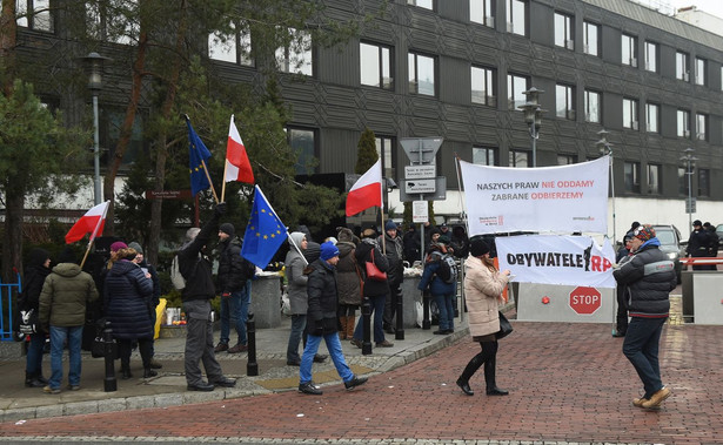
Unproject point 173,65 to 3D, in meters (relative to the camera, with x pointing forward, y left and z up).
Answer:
(16.73, 3.86, 3.23)

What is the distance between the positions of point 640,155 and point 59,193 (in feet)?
130

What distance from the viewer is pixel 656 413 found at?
8.33 metres

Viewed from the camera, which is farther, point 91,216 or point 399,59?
point 399,59

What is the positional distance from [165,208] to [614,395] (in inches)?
486

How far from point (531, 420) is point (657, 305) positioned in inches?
70.5

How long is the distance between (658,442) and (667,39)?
48.1m

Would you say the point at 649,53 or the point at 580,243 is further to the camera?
the point at 649,53

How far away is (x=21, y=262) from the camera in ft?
49.6

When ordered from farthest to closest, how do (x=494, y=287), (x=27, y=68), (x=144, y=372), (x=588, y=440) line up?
(x=27, y=68)
(x=144, y=372)
(x=494, y=287)
(x=588, y=440)

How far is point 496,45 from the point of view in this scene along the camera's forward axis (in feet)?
124

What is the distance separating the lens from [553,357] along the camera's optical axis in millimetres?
12102

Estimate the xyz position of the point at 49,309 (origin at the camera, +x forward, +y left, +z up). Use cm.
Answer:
(980, 374, -104)

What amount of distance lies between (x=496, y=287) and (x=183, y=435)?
3.71 meters

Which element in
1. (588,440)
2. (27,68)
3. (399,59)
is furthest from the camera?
(399,59)

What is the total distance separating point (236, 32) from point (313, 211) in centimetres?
553

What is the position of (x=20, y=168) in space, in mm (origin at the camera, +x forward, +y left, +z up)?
(11633, 4859, 771)

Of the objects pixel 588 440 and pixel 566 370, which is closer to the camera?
pixel 588 440

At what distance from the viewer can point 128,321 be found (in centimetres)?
1030

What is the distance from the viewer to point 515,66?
38875 millimetres

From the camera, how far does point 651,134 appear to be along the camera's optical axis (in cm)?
4869

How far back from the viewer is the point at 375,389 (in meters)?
10.0

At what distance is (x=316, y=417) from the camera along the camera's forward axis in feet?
28.2
